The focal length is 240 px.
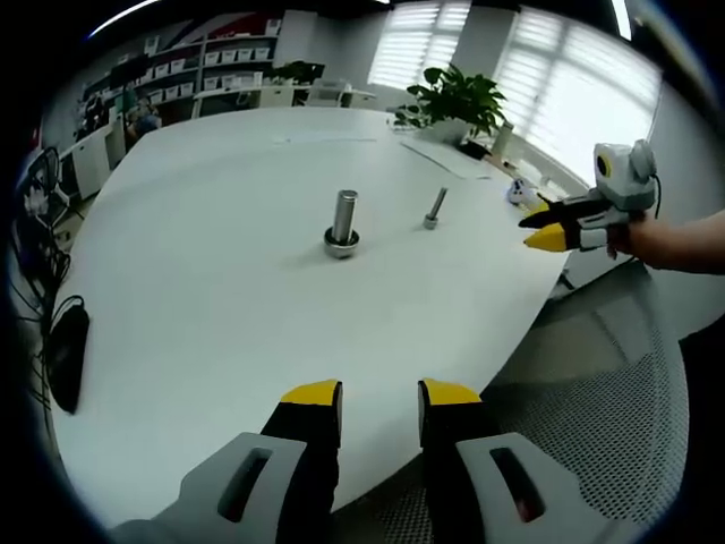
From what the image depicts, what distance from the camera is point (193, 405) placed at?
11.5 centimetres

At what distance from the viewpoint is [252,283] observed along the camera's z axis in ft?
0.656

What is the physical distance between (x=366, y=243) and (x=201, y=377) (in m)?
0.218

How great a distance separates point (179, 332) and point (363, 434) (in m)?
0.166

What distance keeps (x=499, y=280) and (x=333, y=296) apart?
21.7 cm

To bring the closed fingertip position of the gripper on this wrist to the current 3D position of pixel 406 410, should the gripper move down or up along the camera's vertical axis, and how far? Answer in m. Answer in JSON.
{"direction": "down", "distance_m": 0.049}

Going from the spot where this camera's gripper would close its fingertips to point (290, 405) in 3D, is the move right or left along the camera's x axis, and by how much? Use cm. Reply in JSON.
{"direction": "left", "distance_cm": 2.9}

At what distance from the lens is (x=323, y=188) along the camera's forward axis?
13.57 inches

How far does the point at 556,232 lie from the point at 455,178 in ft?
1.287

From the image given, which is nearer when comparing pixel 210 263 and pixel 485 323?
pixel 210 263

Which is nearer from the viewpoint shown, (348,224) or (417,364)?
(417,364)

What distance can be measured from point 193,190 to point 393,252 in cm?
32.4

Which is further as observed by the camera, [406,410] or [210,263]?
[210,263]

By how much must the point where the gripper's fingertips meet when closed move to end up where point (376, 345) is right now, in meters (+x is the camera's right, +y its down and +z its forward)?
(0.004, 0.006, 0.065)

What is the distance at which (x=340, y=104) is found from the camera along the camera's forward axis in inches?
104.37

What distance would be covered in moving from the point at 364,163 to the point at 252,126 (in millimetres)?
417

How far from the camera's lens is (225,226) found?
24.2 centimetres

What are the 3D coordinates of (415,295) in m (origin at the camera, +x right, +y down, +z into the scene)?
(0.040, 0.019, 0.237)

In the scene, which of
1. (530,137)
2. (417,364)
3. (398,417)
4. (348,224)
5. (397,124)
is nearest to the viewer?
(398,417)

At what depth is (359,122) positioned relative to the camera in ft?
2.487

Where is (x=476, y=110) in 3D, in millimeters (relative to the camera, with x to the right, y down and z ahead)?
(411, -670, 737)

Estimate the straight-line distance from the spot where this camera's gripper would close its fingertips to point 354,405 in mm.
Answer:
50

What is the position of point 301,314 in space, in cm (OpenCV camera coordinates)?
(-6.1, 3.2, 19.2)

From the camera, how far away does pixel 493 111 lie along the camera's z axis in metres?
0.741

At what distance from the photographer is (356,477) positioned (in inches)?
4.51

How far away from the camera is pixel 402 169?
47.9 centimetres

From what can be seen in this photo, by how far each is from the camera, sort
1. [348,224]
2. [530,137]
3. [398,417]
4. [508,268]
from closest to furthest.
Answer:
[398,417]
[348,224]
[508,268]
[530,137]
